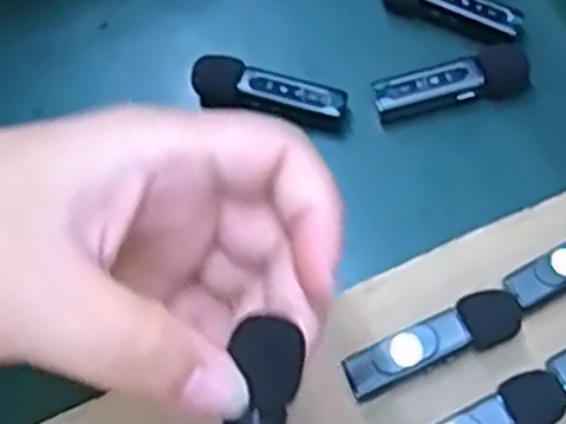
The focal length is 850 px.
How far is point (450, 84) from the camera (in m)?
0.349
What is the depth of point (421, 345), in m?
0.296
